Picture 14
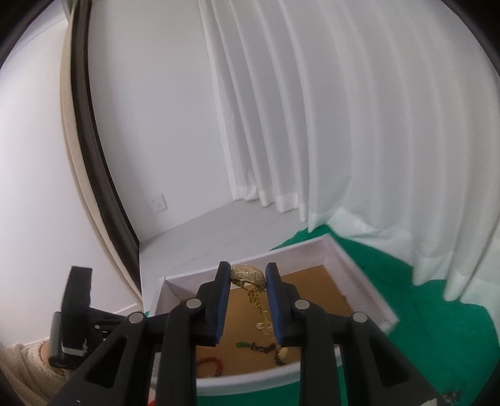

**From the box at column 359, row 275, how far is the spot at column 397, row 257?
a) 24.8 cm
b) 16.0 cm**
a

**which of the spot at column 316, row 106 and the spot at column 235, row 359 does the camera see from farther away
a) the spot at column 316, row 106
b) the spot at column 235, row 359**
a

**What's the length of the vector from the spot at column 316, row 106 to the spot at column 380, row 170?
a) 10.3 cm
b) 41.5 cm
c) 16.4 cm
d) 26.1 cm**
d

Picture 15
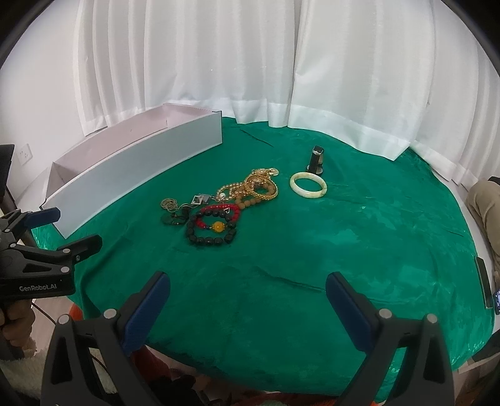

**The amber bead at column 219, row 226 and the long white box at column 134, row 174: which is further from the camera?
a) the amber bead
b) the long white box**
b

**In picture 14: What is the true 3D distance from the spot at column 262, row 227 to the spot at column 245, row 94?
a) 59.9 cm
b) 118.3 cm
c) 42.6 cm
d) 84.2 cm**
a

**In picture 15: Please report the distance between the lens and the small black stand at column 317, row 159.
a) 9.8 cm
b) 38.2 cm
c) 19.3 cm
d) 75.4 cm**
b

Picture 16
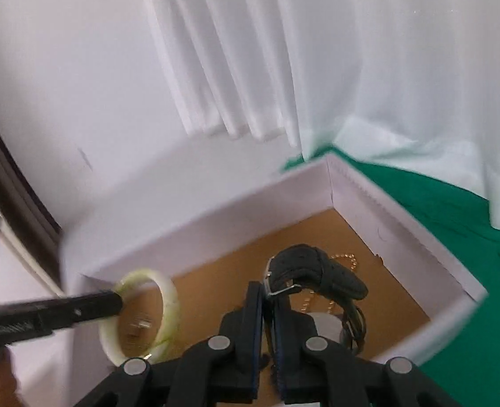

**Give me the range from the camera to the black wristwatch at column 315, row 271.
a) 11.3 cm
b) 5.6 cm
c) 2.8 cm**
a

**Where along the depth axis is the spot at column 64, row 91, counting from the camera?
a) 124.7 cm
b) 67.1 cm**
b

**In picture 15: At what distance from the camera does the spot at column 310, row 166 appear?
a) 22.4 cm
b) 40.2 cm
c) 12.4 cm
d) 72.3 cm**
b

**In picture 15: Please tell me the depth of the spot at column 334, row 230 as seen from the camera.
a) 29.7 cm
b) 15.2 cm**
a

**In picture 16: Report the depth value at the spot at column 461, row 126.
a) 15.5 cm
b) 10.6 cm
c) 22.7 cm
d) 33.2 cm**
d

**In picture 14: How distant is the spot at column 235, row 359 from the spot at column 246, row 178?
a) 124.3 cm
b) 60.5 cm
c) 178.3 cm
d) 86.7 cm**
d

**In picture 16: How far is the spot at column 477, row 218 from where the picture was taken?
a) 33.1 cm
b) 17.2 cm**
a

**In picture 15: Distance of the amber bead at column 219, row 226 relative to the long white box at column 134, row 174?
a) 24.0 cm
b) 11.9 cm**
a

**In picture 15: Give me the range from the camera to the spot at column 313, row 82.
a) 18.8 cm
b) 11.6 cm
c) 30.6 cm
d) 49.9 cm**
d

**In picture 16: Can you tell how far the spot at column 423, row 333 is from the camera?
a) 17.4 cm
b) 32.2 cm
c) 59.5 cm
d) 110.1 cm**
a

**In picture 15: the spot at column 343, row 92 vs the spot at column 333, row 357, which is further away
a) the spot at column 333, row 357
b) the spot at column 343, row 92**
b

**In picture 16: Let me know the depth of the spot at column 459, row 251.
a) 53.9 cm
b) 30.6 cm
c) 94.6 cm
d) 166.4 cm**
b

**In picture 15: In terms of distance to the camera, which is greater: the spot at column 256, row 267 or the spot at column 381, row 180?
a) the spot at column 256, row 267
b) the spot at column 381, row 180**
b

